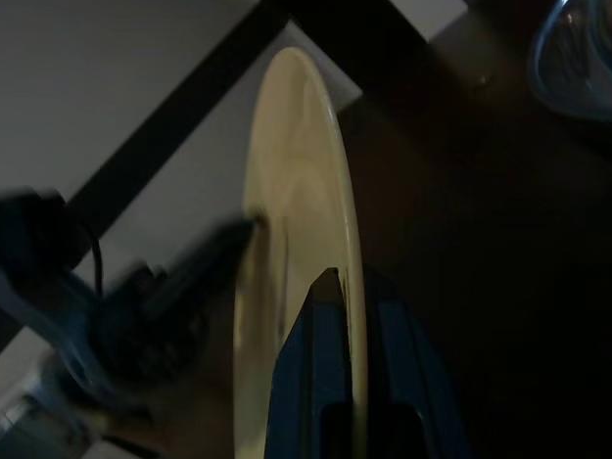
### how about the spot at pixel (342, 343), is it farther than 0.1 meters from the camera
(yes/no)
No.

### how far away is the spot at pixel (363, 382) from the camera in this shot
Approximately 6.9 centimeters.

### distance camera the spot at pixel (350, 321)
Approximately 7.6 centimeters.

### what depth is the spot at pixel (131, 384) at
Approximately 18.8 centimeters.

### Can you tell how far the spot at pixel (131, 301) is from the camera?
Approximately 18.9 centimeters.

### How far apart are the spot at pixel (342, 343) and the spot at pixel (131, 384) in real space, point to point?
Approximately 15.3 centimeters.

